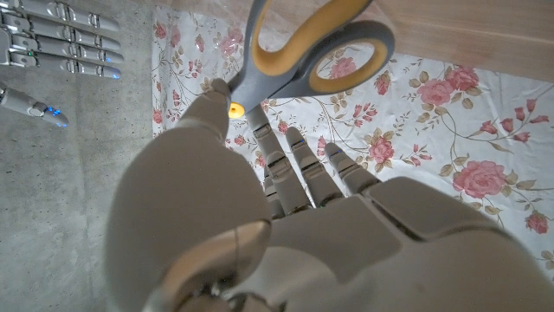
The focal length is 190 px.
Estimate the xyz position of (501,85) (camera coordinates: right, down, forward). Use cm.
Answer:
(46.1, -13.9, 38.7)

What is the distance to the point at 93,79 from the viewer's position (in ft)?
2.36

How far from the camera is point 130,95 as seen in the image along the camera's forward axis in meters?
0.85

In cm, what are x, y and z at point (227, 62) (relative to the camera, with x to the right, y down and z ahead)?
(-15.2, -30.4, 65.0)

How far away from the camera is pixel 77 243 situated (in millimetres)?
865

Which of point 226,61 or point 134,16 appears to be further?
point 134,16

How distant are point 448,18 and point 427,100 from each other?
0.23 meters

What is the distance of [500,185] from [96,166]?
131.5 cm

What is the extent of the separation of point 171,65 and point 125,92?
0.922ft

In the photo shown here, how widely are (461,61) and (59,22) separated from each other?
68.6 centimetres

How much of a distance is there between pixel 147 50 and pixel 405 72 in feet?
3.20

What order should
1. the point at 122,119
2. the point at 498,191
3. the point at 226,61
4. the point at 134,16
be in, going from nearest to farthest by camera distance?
the point at 498,191
the point at 226,61
the point at 134,16
the point at 122,119

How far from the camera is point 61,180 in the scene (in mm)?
738

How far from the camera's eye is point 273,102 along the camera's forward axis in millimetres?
599

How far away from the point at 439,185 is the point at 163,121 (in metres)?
0.97

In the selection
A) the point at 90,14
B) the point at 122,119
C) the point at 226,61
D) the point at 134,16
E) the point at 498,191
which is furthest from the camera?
the point at 122,119

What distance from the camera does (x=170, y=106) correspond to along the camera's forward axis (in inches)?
30.77

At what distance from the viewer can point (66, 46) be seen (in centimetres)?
27.5

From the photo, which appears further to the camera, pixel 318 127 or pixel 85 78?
pixel 85 78

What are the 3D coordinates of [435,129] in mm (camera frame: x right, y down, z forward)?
(376, -66, 443)

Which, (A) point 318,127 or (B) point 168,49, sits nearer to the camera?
(A) point 318,127

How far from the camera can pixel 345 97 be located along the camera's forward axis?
512 mm

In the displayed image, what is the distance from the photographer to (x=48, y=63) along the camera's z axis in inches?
10.75
